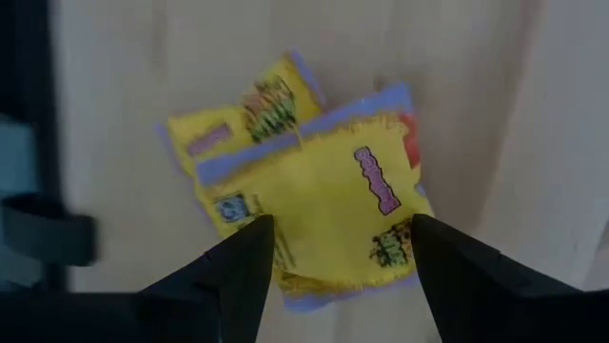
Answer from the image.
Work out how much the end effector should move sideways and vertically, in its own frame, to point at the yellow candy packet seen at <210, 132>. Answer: The gripper should go 0.047 m left and 0.029 m up.
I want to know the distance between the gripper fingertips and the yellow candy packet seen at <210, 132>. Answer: Estimated at 0.058 m.
